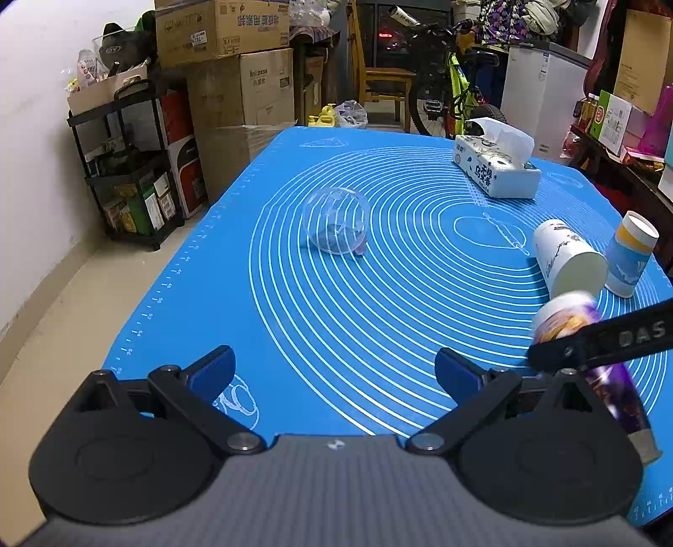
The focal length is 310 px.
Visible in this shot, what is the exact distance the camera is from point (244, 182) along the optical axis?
41.4 centimetres

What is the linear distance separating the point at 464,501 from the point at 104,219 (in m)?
1.402

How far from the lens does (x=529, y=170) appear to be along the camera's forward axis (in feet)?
1.200

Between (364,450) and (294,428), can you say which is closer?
(364,450)

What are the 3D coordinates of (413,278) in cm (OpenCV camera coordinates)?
(6.8, 0.3, 27.5)

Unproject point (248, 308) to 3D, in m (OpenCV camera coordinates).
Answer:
(-0.072, 0.027, 0.247)

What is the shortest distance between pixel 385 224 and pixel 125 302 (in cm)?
89.1

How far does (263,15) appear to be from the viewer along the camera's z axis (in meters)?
0.767

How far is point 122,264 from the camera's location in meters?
0.968

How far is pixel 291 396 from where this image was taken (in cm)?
19.2

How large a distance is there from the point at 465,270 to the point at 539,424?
0.243m

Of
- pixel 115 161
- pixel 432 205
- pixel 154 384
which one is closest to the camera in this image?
pixel 154 384

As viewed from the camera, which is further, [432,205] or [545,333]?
[432,205]

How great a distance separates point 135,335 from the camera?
220mm

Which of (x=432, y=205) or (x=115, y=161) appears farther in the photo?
(x=115, y=161)

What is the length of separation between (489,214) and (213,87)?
93.8cm

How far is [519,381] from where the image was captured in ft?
0.270

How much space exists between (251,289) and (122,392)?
195mm

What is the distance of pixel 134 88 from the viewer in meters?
0.693

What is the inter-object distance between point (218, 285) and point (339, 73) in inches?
86.54

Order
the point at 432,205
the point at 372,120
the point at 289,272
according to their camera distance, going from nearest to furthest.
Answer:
the point at 289,272 → the point at 432,205 → the point at 372,120

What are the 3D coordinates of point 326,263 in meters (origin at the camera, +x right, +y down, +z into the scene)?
(-0.010, -0.011, 0.290)

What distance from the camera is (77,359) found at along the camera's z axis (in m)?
0.668
